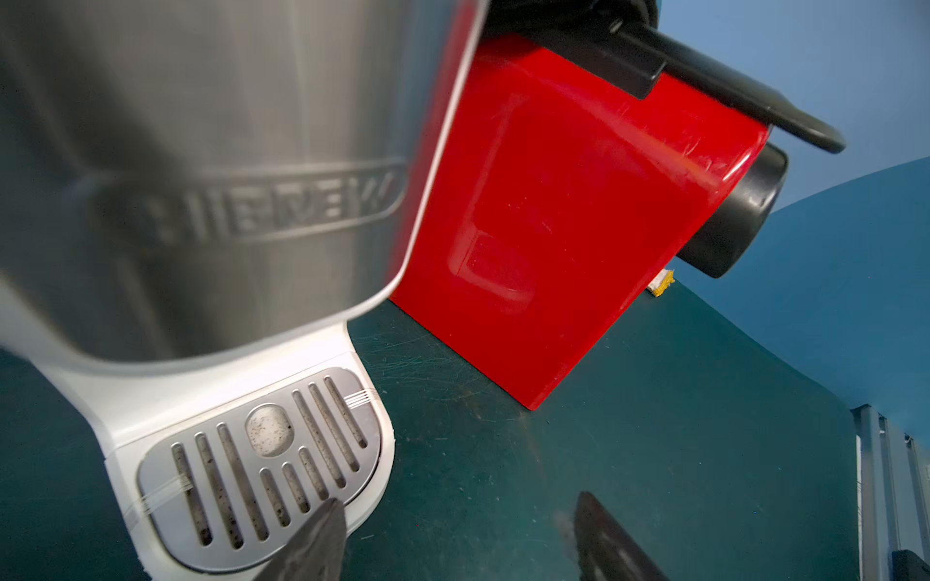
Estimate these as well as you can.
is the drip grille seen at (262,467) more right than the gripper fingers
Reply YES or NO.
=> NO
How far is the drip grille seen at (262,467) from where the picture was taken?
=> Approx. 146 mm
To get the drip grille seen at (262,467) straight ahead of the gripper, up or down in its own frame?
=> Down
